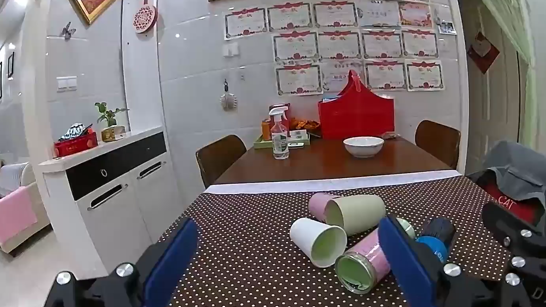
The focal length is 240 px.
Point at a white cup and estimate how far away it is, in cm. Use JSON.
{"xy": [318, 242], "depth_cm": 37.8}
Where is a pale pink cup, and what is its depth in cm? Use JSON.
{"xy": [318, 204], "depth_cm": 50.0}
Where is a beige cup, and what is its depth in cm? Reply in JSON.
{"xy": [358, 212], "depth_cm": 42.9}
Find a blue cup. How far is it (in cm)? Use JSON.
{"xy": [437, 238], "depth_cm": 30.0}
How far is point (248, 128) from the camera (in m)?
1.554
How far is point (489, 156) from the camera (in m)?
0.712
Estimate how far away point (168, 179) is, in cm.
159.4
